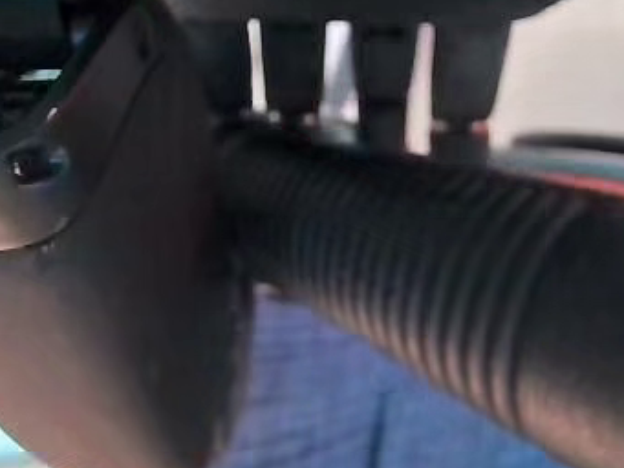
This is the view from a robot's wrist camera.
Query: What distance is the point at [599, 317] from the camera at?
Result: 6 cm
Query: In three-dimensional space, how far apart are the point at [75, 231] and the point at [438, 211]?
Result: 4 cm
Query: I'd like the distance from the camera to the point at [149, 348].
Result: 8 cm
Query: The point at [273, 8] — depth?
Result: 7 cm
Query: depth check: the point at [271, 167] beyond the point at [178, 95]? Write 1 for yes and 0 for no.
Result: 1
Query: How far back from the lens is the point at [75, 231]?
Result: 6 cm
